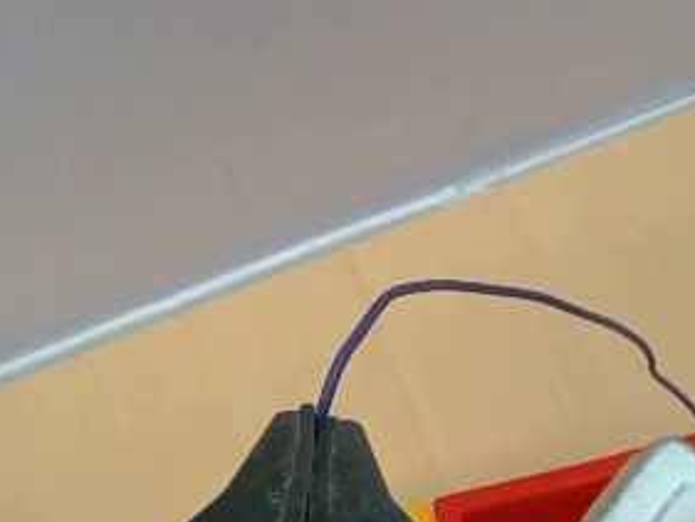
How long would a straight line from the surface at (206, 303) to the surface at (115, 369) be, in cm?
around 6.4 cm
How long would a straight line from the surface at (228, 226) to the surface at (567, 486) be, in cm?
around 24.4 cm
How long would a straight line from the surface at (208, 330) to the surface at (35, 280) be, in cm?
around 9.6 cm
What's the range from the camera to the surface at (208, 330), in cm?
around 54.4 cm
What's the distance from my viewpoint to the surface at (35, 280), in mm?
around 517 mm
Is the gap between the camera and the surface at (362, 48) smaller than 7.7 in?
nope
